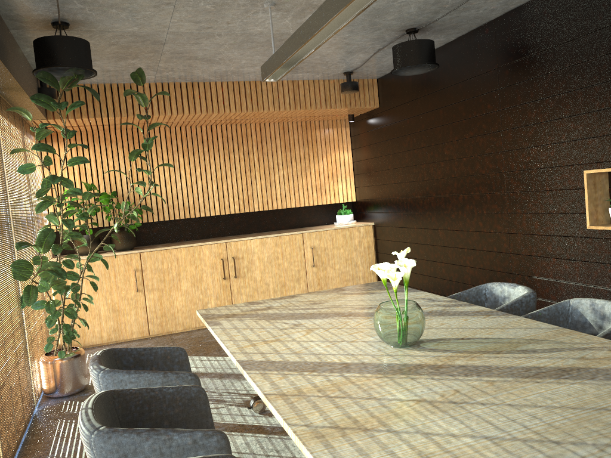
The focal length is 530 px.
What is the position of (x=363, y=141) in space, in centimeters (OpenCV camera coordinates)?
(96, -144, 874)

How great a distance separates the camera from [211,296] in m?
7.87

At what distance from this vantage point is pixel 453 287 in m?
6.79

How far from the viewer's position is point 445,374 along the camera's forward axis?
8.24 feet

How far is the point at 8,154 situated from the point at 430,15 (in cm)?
440

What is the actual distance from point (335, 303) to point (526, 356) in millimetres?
1881

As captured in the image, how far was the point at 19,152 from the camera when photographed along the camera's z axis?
584 centimetres

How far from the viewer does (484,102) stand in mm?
5854

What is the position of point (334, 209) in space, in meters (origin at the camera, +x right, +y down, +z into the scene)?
(0.51, -0.35, 9.35)

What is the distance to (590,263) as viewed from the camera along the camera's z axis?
476cm

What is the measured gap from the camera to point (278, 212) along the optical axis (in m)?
9.01

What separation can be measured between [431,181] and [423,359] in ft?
15.0

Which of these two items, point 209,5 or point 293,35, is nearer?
point 293,35

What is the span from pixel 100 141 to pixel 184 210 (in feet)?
5.30

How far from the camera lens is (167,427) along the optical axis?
286 cm

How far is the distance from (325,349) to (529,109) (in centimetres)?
355

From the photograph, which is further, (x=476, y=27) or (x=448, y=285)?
(x=448, y=285)

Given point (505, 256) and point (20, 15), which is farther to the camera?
point (505, 256)

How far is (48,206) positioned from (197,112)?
2865 mm

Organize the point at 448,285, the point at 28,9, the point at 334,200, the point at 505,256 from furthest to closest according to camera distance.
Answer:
the point at 334,200, the point at 448,285, the point at 505,256, the point at 28,9

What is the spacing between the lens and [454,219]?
6604mm

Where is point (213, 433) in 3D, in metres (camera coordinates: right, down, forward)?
(-0.41, 0.91, 2.34)

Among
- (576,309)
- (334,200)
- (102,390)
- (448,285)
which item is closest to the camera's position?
(102,390)
